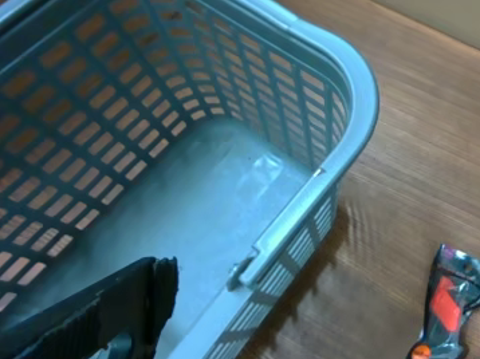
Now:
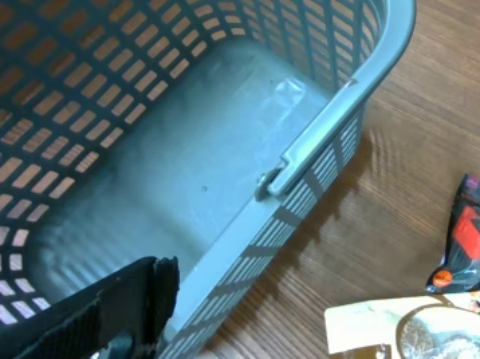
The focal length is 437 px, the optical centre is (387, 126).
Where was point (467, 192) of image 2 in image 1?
[442, 262]
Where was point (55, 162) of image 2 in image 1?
[27, 248]
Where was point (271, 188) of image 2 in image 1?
[242, 278]
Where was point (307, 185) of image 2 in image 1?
[282, 265]
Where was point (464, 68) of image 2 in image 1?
[435, 139]
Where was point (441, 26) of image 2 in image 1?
[412, 99]
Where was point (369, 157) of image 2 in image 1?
[346, 229]
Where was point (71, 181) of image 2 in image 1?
[42, 266]
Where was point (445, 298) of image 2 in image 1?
out of view
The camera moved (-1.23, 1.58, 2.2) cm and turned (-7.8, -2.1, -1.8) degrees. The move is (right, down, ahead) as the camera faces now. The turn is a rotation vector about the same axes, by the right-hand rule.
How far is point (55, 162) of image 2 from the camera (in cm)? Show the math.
In image 1: (27, 248)
Lens distortion: too large to triangulate
Depth by eye: about 46.2 cm
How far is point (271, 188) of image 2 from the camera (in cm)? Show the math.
In image 1: (242, 278)
Lens distortion: small
Corrected for the turn = (242, 278) rotated by (7.8, 2.1, 1.8) degrees = (261, 209)
Shift in y = 209 - 188 = 21 px
Pixels from centre = 209 - 126 = 83 px
Depth = (focal length * move down - pixels from centre * move ahead) / shift = (437 * 1.58 - 83 * 2.2) / 21 = (690.46 - 182.6) / 21 = 507.86 / 21 = 24.2 cm
